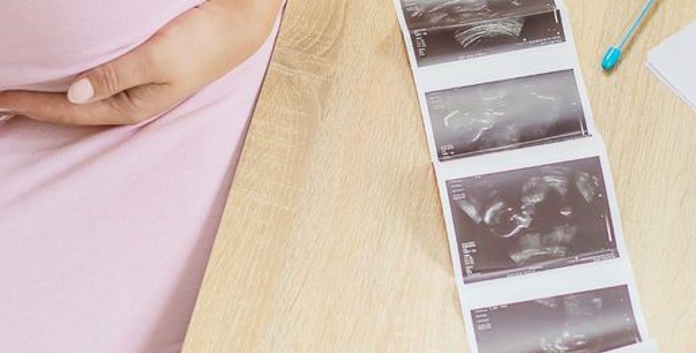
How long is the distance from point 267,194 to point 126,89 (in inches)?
7.4

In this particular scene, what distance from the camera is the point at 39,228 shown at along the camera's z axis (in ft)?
3.69

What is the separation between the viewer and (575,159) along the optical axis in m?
1.02

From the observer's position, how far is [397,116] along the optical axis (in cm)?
104

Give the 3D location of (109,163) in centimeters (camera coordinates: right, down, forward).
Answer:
(-23, -1, 113)

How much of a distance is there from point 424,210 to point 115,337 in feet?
1.07

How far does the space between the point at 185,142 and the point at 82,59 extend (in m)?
0.13

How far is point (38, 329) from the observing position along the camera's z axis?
3.67 ft

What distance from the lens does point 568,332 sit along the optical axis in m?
0.97

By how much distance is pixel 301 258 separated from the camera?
993mm

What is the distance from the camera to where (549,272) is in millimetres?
990

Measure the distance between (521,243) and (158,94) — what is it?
37cm

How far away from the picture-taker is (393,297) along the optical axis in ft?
3.21

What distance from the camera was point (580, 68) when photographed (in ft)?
3.45

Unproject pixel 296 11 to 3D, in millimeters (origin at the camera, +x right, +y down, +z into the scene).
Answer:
(-50, -159, 1095)

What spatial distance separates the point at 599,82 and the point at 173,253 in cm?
43

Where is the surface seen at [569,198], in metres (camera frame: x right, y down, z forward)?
(0.20, 0.02, 1.01)

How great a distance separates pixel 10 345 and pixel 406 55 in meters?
0.47
